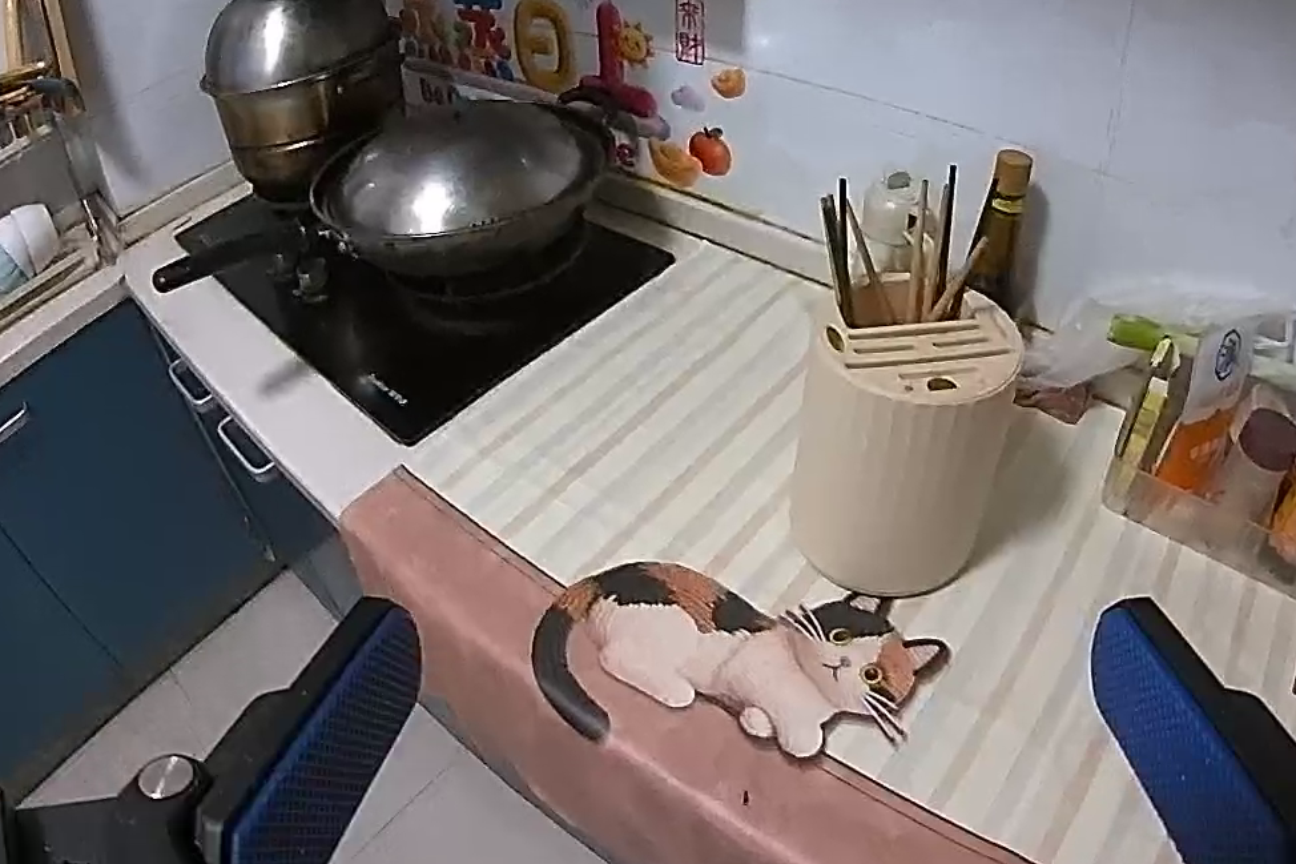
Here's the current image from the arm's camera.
### If you widened the canvas to add room next to the wok near (467,187) on the side away from the cat decoration near (747,652), which edge would you extend, right or left? Answer in JSON.
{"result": "left"}

### Which side of the frame should the arm head for if it wants to avoid the cream ribbed utensil holder near (902,453): right or left? Answer in JSON.
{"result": "left"}

### After turning this image 90 degrees to the left, is the cream ribbed utensil holder near (902,453) in the top or bottom half? Answer in JSON.
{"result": "top"}

### Moving your eyes downward from the top of the picture, which do you hit first: the cat decoration near (747,652) or the wok near (467,187)? Answer in JSON.
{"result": "the wok"}

### Tracing a straight line with your finger from the cat decoration near (747,652) toward the wok near (467,187), do you move left or right? Answer in JSON.
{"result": "left"}

